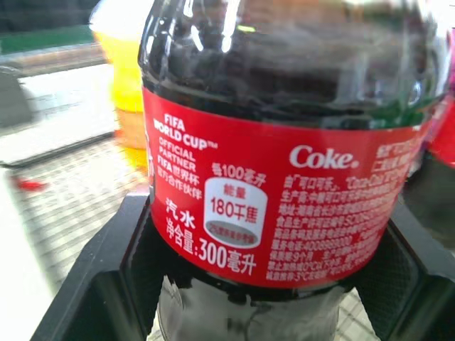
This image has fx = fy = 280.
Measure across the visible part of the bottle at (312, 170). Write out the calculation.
True span ≈ 5.3 cm
Opposite edges: (148, 170), (408, 170)
Apparent span = 408 - 148 = 260 px
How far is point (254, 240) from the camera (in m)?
0.053
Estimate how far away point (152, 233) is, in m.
0.067
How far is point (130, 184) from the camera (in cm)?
24.6
